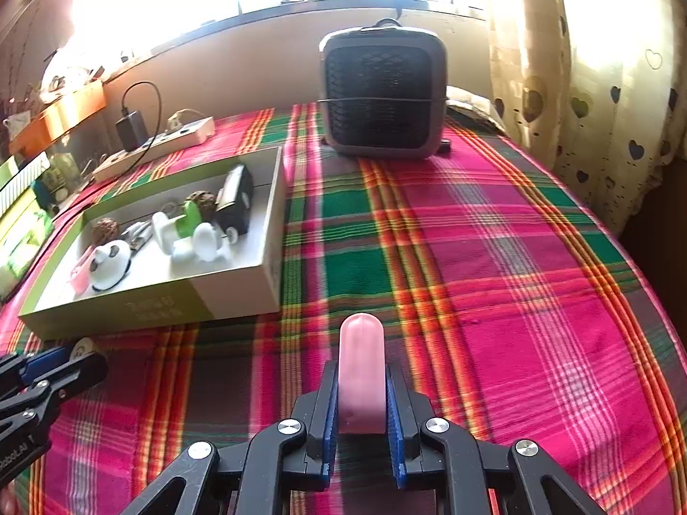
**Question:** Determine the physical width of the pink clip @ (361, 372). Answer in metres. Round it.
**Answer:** Approximately 0.02 metres

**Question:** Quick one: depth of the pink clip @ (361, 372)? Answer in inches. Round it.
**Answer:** Approximately 4 inches

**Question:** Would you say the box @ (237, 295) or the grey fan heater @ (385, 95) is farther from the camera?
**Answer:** The grey fan heater

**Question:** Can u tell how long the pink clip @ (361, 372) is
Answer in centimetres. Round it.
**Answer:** Approximately 5 centimetres

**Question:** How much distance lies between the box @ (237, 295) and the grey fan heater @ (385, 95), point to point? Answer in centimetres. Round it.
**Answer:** Approximately 20 centimetres

